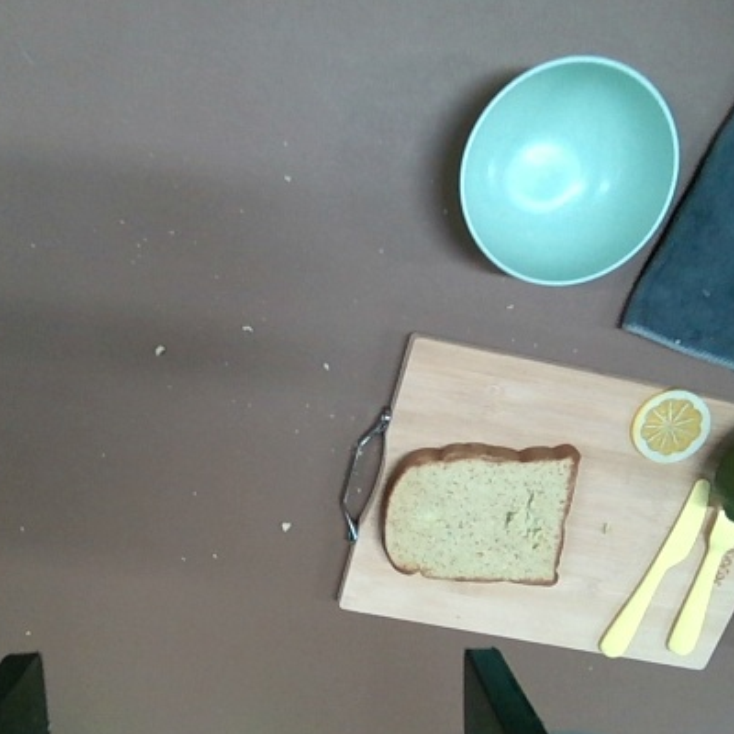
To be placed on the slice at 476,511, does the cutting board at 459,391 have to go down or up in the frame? down
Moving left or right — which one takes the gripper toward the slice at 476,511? right
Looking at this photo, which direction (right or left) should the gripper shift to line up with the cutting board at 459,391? right
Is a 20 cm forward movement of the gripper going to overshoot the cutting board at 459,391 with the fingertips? no
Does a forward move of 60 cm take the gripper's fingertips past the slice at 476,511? yes
